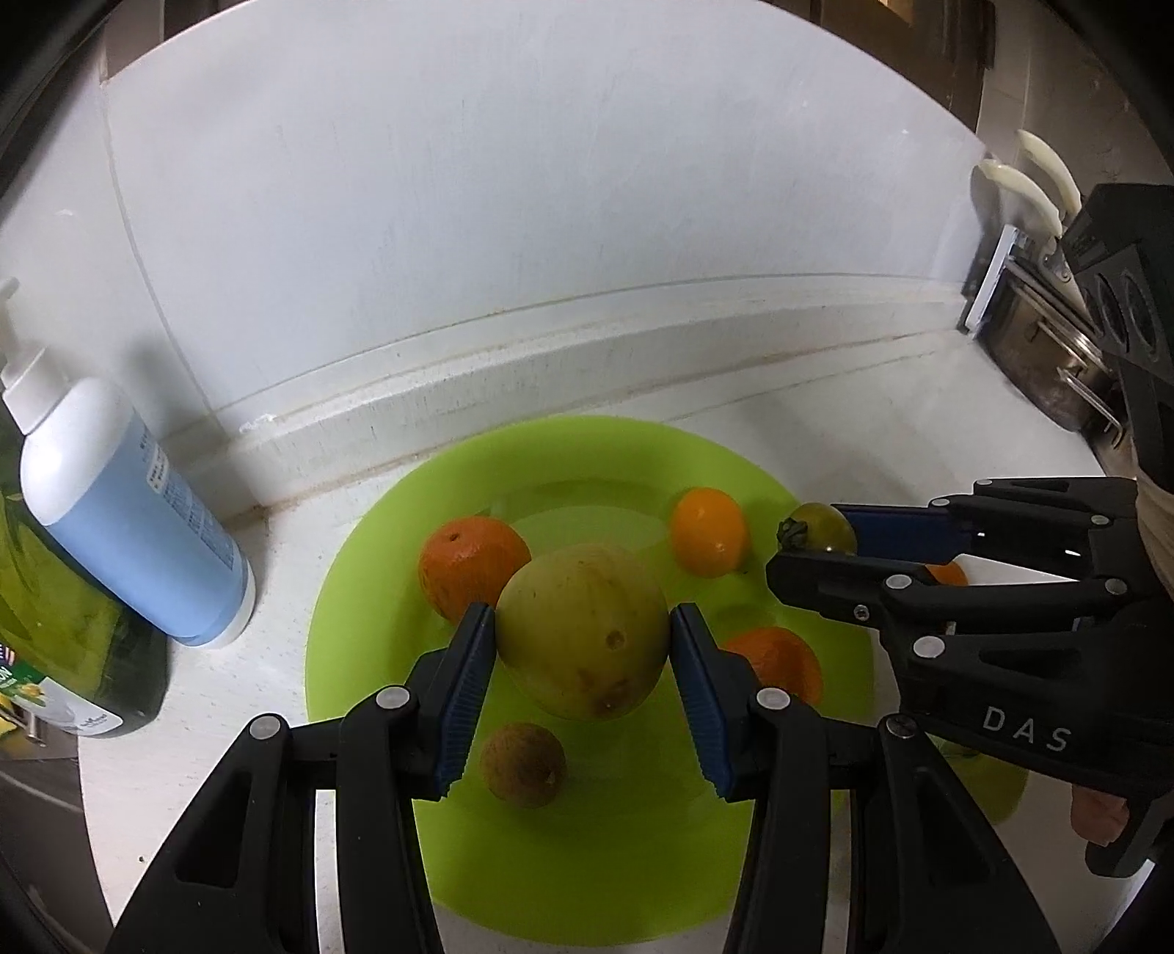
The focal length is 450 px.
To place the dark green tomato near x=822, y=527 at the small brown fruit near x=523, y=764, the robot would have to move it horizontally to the left in the image.
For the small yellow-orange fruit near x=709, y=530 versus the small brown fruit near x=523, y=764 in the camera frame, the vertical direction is up.
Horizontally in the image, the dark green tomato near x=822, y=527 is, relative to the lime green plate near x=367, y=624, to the right.
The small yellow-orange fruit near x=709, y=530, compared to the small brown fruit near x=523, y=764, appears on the right side in the image.
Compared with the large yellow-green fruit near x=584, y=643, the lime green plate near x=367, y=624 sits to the left in the photo.
